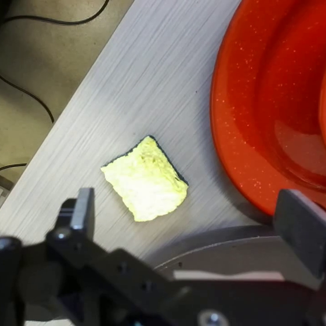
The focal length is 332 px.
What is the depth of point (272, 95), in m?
0.259
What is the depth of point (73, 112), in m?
0.273
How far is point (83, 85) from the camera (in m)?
0.264
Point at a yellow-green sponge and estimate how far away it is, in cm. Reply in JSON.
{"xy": [147, 181], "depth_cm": 28.0}
